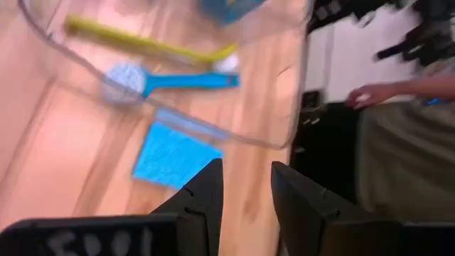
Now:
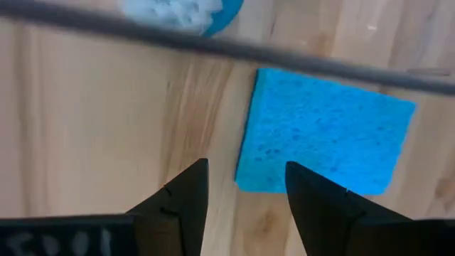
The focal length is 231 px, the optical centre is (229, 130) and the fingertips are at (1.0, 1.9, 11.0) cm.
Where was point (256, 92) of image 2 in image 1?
[148, 134]
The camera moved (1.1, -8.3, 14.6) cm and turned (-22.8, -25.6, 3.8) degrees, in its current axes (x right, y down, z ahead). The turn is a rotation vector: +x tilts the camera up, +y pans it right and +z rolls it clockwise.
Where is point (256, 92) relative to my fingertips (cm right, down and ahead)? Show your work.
Same point in image 1: (148, 134)
Lens distortion: small
Without the rotation = (148, 134) rotated by (22.8, 25.6, -3.8) degrees = (251, 41)
Parallax in y = 41 − 92 = -51 px
Pixels from centre = 41 − 130 = -89 px
Depth = (focal length × move down − pixels from centre × move ahead) ÷ parallax = (231 × (-8.3) − (-89) × 14.6) ÷ (-51) = (-1917.3 − (-1299.4)) ÷ (-51) = -617.9 ÷ (-51) = 12.1 cm
Right of the camera = (x − centre x) × depth ÷ focal length = (256 − 229) × 12.1 ÷ 231 = 1.4 cm
Down from the camera = (y − centre y) × depth ÷ focal length = (92 − 130) × 12.1 ÷ 231 = -2.0 cm
Offset = (right, down, depth) − fingertips = (1.4, -2.0, 12.1) − (1.0, 1.9, 11.0) = (0.4, -3.9, 1.1) cm
Between the fingers? no
